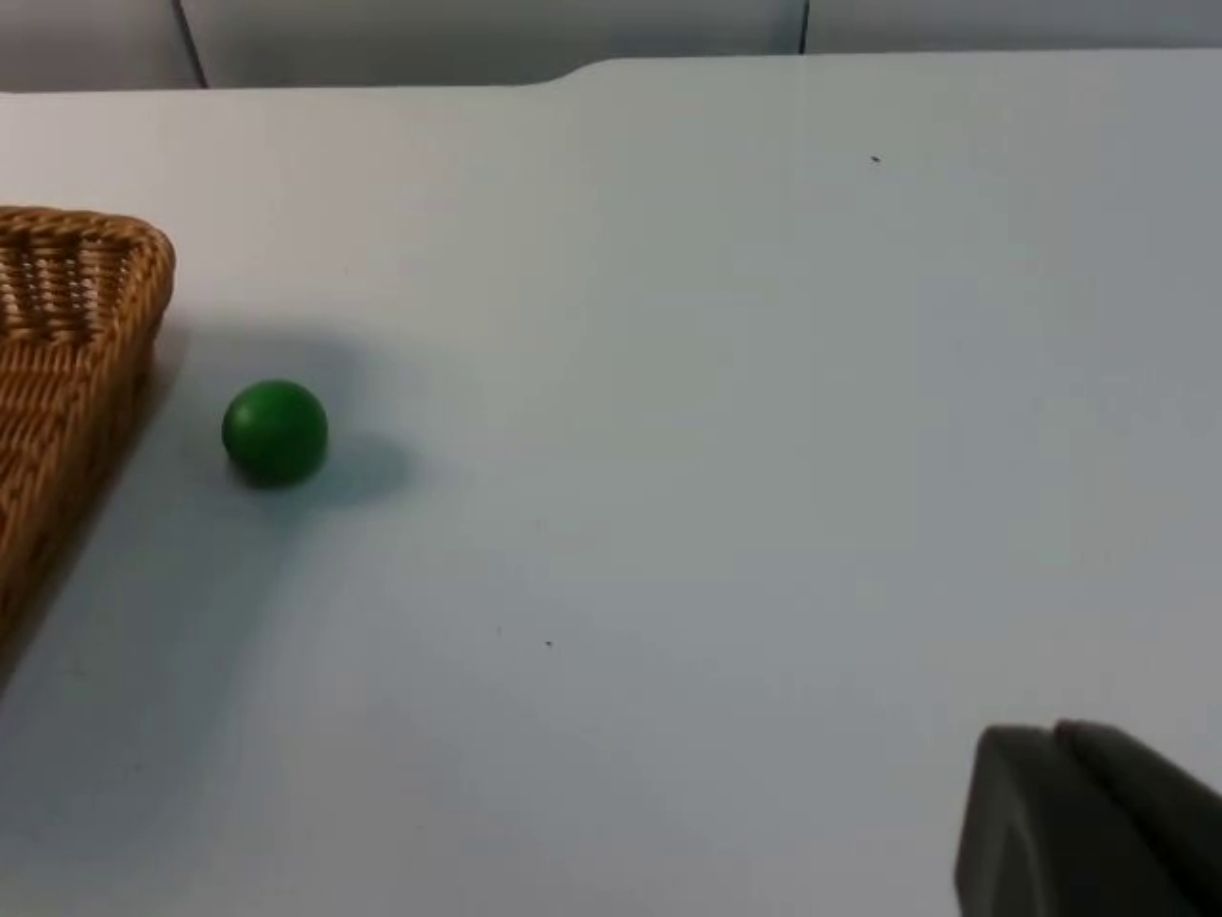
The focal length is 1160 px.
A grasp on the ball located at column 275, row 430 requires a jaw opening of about 4 centimetres.
